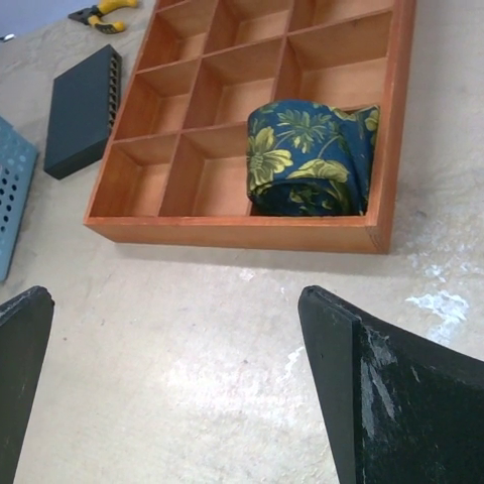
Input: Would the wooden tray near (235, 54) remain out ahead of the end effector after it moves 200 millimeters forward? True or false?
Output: true
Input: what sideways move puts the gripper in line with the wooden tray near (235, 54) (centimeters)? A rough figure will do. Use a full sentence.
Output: Measured left/right from the fingertips, the wooden tray near (235, 54) sits 5 centimeters to the right.
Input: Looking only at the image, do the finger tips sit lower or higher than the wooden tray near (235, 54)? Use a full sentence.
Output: The finger tips are lower in the image.
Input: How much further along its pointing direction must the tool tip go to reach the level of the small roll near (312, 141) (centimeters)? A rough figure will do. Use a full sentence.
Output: Moving straight along its axis, the tool tip reaches the level of the small roll near (312, 141) after 13 centimeters.
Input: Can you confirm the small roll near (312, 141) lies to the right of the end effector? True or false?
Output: true
